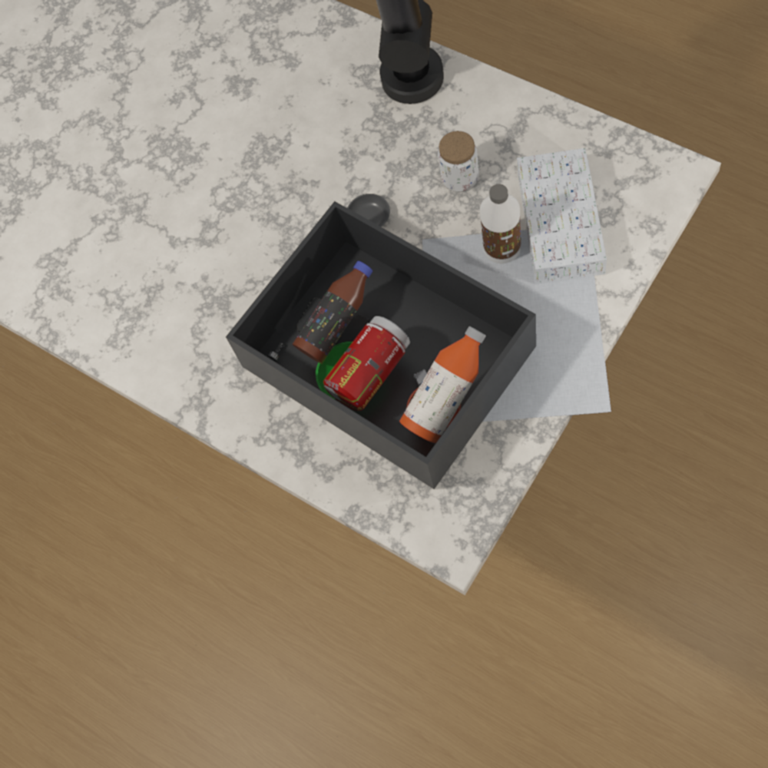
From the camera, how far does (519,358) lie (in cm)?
194.3

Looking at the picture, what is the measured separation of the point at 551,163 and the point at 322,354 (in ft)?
1.722

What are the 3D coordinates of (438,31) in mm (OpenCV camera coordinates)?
(155, -1007, 3426)

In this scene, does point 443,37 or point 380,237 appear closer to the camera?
point 380,237

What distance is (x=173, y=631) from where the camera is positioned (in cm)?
282.3

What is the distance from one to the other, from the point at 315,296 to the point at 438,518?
17.97 inches

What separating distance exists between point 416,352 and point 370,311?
0.375 feet

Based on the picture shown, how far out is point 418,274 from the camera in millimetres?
2034

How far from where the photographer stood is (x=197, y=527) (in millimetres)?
2920

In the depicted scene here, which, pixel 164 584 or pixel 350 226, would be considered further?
pixel 164 584

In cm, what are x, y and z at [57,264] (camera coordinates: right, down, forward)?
(-59.2, -21.7, 217.7)

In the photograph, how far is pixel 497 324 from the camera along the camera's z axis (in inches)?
78.71

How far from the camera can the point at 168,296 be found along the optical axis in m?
2.121

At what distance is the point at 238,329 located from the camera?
6.378 feet

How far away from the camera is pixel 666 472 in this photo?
2.830 meters

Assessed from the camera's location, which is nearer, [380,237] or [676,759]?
[380,237]

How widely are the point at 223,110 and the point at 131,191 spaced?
235 mm
